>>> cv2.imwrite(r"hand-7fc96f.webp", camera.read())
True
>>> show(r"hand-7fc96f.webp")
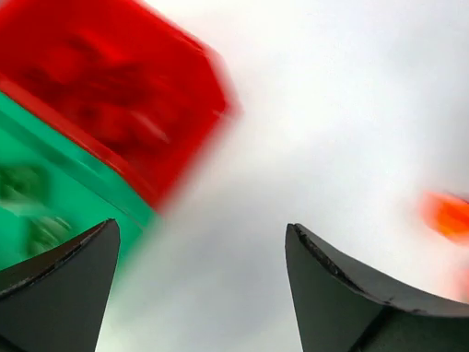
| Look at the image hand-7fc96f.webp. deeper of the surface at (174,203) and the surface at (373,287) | the surface at (174,203) |
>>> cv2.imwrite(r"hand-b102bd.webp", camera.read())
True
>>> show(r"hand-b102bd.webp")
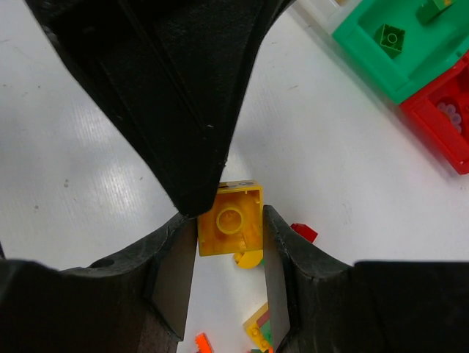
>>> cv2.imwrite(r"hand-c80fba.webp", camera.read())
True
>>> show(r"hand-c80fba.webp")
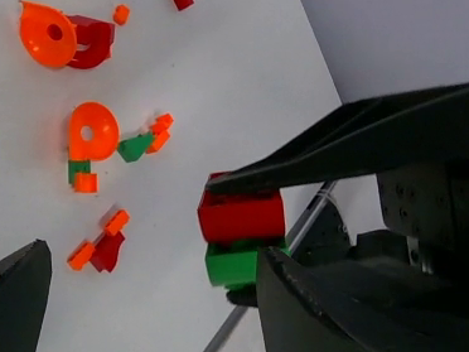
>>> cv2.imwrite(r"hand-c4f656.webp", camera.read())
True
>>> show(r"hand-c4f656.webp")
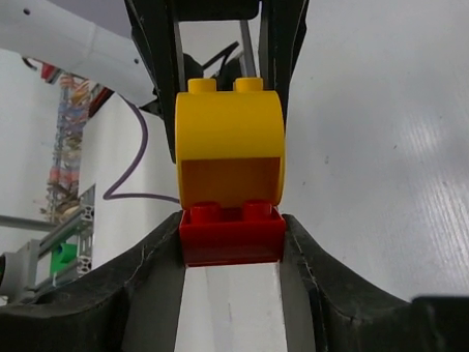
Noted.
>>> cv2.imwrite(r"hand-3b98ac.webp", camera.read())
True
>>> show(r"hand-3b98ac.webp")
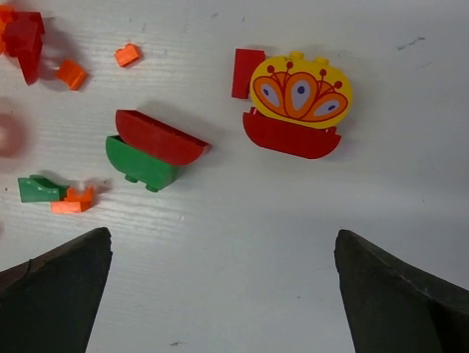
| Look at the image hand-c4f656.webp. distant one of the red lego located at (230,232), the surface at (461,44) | the surface at (461,44) |
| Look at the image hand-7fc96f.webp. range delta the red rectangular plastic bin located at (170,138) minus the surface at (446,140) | -4.8 in |
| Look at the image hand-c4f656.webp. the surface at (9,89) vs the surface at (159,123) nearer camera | the surface at (159,123) |
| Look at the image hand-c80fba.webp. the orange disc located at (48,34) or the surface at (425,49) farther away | the surface at (425,49) |
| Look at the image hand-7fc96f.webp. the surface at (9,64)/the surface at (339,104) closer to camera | the surface at (9,64) |
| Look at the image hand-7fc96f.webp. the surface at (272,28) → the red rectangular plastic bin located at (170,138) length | 7.6 in |
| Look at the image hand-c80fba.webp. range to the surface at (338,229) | 27.0 in |
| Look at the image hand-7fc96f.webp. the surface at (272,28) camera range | 16.1 in |
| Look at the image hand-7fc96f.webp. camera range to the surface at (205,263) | 12.8 in |
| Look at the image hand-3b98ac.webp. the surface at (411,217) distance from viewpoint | 11.0 in |
